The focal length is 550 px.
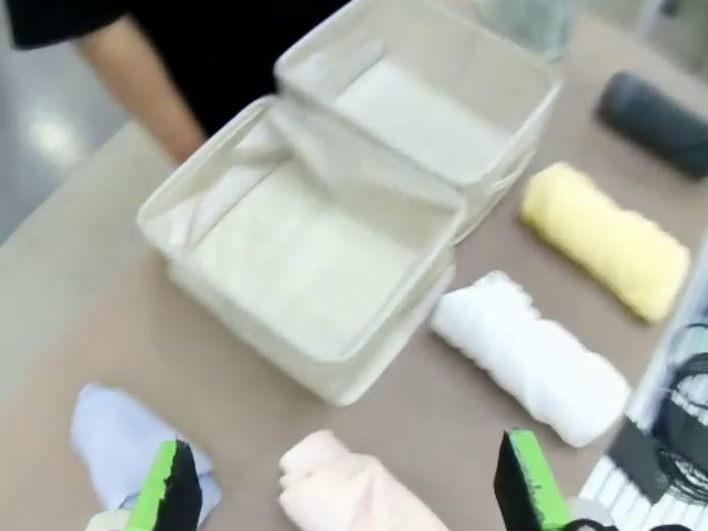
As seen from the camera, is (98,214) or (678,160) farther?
(98,214)

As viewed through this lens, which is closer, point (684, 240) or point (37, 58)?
point (684, 240)

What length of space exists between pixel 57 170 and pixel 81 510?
165.7 cm

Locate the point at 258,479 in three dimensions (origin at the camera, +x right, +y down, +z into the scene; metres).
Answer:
(-0.100, 0.224, 0.545)

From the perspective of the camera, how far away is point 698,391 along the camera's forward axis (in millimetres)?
724

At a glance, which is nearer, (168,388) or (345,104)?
(168,388)

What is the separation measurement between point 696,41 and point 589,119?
207.3cm

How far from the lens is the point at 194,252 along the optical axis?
649 millimetres

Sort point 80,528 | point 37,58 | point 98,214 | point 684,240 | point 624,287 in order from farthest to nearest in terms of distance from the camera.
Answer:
point 37,58, point 98,214, point 684,240, point 624,287, point 80,528

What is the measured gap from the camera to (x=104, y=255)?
5.454 feet

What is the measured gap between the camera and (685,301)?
0.792 metres

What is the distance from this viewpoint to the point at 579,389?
51.7cm

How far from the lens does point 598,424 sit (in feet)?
1.668

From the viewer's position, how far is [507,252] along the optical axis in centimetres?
66.1

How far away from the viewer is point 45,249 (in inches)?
65.97

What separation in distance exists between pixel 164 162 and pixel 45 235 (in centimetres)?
49.0

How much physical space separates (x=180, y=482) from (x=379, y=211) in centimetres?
52.6

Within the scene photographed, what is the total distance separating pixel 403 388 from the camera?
59.0 centimetres

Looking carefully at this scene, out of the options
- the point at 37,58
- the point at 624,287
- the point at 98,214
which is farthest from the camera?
the point at 37,58

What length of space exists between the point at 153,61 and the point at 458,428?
21.85 inches

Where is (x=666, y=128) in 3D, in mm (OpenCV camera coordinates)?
(438, -197, 679)

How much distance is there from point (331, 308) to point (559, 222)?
28.4 cm

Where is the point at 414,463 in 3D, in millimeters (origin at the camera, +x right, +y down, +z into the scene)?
(65, 207, 556)
